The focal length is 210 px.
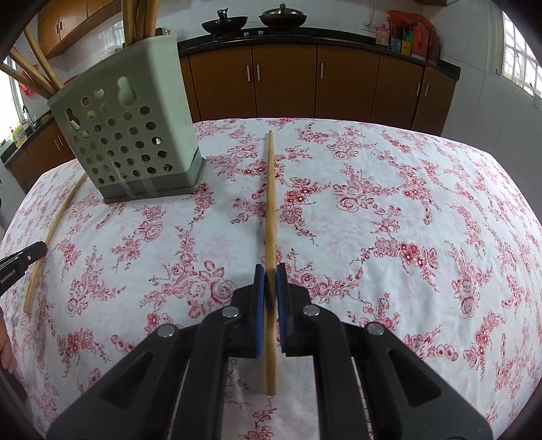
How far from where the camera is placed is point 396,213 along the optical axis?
0.158 meters

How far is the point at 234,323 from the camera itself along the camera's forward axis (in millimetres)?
74

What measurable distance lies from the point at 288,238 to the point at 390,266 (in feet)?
0.252

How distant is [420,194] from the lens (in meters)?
0.174

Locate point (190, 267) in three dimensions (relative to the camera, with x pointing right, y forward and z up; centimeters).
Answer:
(-5.4, 13.3, -3.2)

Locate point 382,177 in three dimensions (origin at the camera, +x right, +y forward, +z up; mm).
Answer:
(116, 190, 44)

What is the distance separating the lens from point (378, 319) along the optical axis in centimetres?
10.4

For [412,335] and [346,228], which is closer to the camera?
[412,335]

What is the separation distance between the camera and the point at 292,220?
0.157 meters

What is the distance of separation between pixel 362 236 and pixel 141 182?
199mm

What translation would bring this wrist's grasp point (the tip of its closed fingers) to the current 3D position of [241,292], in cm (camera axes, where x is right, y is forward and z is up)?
(-1.5, -3.4, 0.2)

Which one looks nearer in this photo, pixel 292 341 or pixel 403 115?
pixel 292 341

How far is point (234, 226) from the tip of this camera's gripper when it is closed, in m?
0.050

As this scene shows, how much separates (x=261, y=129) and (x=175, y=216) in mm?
164

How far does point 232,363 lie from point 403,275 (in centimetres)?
12.4

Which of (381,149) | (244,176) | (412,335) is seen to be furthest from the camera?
(381,149)

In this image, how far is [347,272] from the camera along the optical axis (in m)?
0.127

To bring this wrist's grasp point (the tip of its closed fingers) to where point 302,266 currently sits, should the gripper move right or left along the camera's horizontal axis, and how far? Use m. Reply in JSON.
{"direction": "right", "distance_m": 0.020}

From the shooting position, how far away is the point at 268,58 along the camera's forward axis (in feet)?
3.002

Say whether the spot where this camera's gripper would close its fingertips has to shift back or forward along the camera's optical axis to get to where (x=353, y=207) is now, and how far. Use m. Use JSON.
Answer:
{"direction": "forward", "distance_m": 0.034}

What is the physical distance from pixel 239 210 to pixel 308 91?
122.6cm

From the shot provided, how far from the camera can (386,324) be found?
0.101m

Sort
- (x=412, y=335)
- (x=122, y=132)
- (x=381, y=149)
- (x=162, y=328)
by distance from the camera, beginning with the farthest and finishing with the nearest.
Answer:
1. (x=381, y=149)
2. (x=122, y=132)
3. (x=412, y=335)
4. (x=162, y=328)

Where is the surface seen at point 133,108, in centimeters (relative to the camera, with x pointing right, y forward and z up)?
(-10.0, 11.1, 8.2)

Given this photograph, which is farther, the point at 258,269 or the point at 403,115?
the point at 403,115

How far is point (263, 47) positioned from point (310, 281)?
1245 millimetres

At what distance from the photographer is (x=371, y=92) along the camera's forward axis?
3.416 ft
